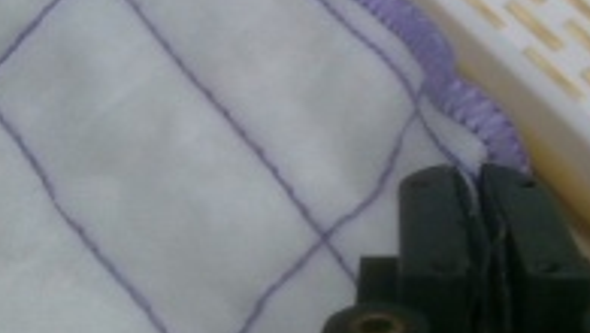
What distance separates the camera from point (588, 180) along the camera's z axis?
157 mm

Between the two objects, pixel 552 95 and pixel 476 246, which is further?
pixel 552 95

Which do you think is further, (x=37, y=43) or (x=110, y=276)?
(x=37, y=43)

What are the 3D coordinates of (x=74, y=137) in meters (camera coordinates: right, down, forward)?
(-0.054, -0.007, 0.176)

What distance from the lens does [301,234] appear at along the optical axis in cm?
13.4

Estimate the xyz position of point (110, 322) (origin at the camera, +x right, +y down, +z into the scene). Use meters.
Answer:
(-0.039, 0.033, 0.149)

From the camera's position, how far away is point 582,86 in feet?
0.571

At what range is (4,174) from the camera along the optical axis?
179 mm

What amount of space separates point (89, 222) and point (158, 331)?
3.6 cm

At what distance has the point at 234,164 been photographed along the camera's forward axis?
5.87 inches

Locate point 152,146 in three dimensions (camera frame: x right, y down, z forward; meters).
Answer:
(-0.033, -0.005, 0.165)

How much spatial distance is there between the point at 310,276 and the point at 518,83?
7.7 cm

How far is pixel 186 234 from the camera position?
0.499 ft

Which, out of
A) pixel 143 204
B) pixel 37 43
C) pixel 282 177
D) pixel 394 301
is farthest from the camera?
pixel 37 43

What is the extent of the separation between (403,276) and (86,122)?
12.2cm

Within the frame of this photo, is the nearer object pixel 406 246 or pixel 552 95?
pixel 406 246

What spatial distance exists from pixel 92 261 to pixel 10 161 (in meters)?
0.040

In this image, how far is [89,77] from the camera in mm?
178

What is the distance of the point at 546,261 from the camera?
0.073 meters

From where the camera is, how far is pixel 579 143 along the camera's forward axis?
154mm

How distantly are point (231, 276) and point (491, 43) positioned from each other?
0.293 ft

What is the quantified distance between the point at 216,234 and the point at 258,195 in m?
0.013

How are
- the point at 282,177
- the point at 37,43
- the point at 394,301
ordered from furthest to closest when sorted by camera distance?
the point at 37,43
the point at 282,177
the point at 394,301
